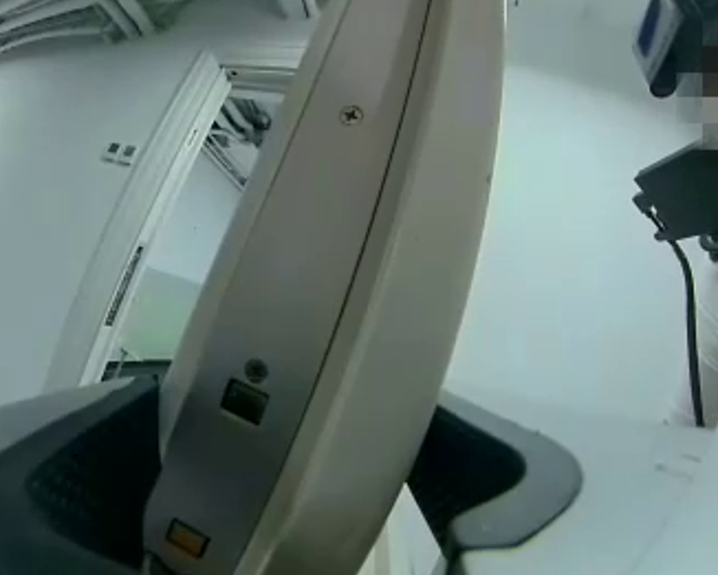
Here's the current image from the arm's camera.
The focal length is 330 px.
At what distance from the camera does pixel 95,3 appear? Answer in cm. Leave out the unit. 98.5
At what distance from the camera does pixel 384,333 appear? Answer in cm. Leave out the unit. 8.3
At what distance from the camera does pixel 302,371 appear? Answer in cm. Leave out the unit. 8.7
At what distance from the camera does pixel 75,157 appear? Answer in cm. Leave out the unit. 114.0
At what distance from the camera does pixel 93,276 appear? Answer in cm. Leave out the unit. 107.2
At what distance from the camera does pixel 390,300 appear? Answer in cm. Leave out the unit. 8.4
